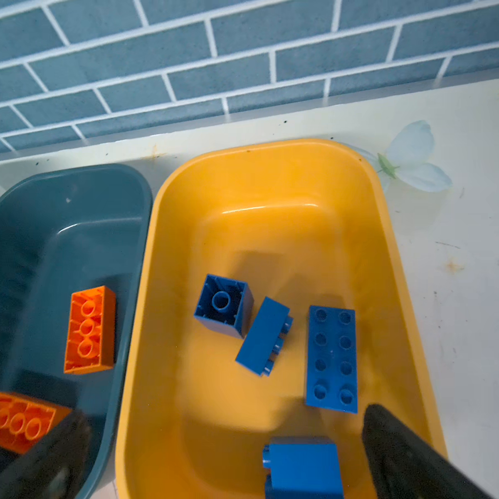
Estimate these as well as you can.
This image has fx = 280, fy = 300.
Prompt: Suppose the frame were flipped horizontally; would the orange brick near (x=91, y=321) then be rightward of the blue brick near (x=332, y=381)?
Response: yes

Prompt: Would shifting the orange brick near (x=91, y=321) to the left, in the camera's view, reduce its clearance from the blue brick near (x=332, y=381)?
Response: no

